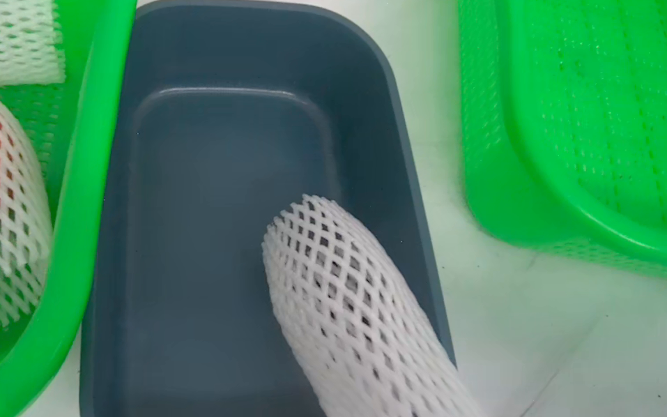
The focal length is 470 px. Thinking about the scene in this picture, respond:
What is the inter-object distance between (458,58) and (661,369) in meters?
0.228

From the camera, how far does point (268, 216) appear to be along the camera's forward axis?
28.7cm

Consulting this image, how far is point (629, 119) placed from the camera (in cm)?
41.4

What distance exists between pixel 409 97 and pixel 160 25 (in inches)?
7.30

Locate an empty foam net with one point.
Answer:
[359, 328]

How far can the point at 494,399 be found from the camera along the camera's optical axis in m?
0.302

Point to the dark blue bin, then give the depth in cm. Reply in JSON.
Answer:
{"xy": [265, 13], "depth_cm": 26.5}

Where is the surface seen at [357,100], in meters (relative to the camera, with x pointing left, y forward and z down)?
(-0.011, 0.296, -0.061)

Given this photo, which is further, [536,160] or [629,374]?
[629,374]

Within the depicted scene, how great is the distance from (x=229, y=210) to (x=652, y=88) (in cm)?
34.3

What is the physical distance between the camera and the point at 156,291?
247 millimetres

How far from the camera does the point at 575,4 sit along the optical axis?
1.459ft

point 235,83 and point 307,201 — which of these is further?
point 235,83

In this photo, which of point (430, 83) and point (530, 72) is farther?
point (430, 83)

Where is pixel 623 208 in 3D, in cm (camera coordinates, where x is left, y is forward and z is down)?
(-18.4, 37.9, 0.0)

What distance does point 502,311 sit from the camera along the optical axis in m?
0.326

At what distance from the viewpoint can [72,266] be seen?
0.153 metres

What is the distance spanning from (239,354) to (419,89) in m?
0.221

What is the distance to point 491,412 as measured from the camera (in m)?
0.299
